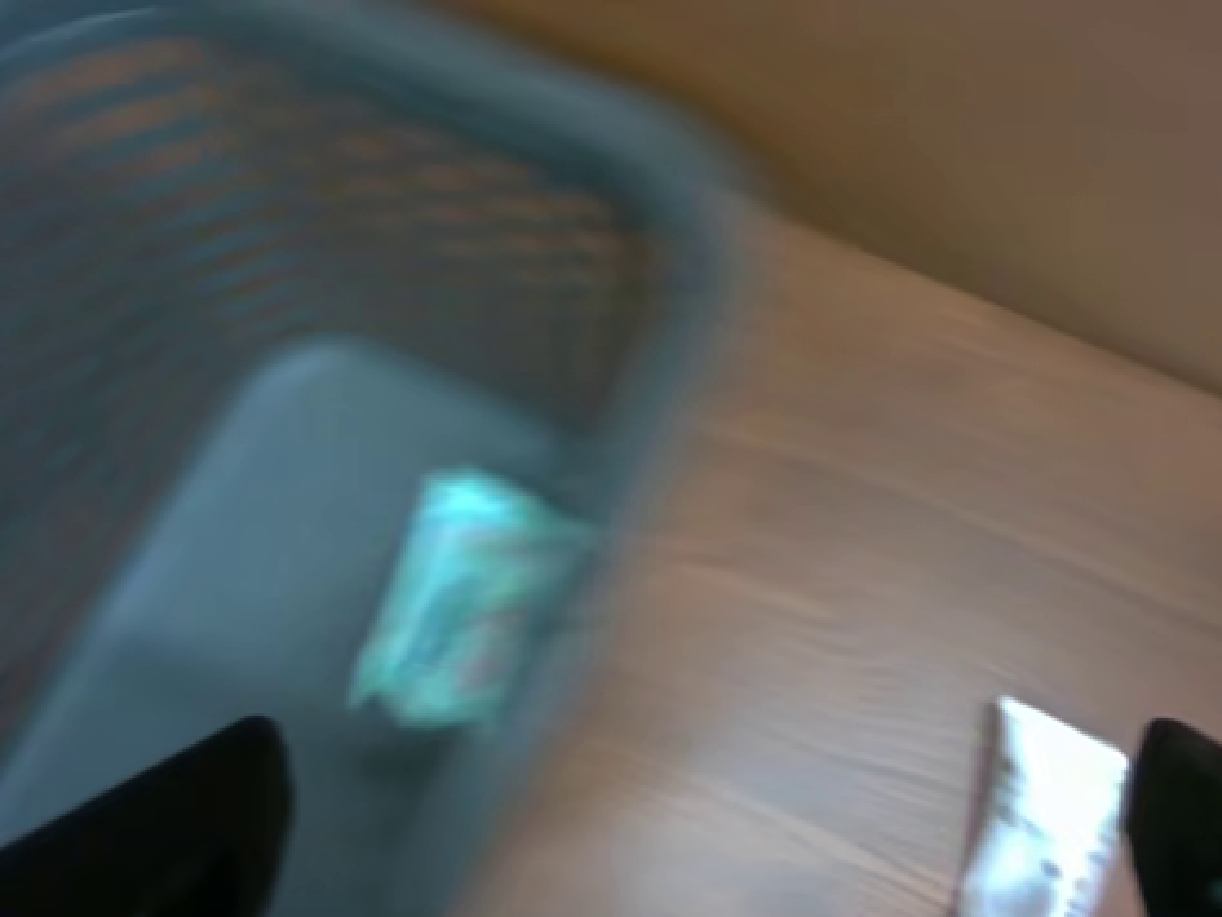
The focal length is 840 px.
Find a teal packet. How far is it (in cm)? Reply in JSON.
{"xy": [489, 554], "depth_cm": 46.7}
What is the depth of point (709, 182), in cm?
28.4
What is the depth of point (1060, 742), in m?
0.508
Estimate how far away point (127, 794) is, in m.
0.074
